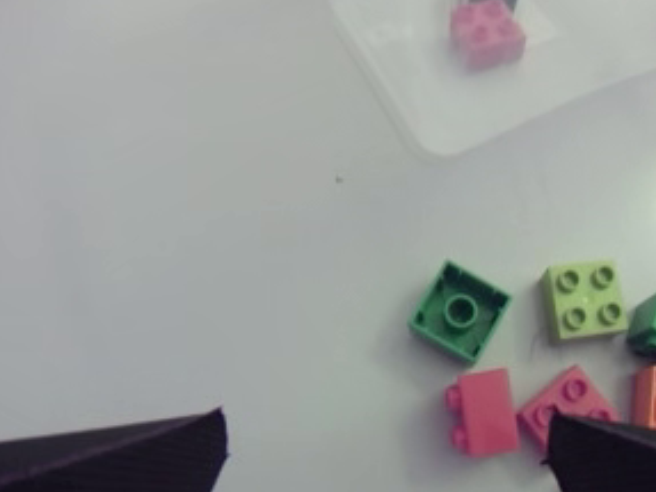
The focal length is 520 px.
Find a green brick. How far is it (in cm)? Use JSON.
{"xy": [460, 310], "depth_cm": 21.4}
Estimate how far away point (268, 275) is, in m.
0.240
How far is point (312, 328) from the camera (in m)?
0.231
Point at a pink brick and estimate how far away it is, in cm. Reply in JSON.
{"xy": [481, 399], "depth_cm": 18.7}
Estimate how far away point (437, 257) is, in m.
0.235
